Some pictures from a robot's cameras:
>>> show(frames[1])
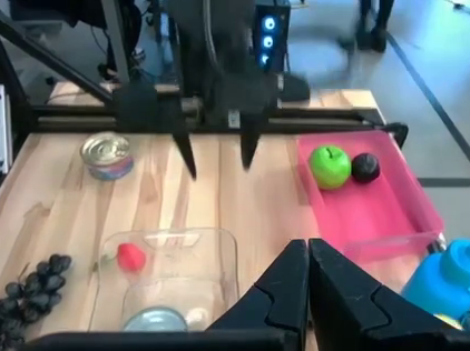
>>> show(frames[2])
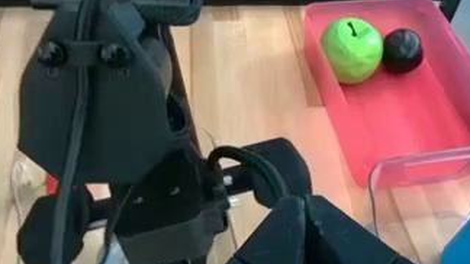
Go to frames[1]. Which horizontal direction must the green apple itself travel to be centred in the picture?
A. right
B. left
B. left
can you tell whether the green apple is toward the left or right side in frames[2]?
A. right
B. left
A. right
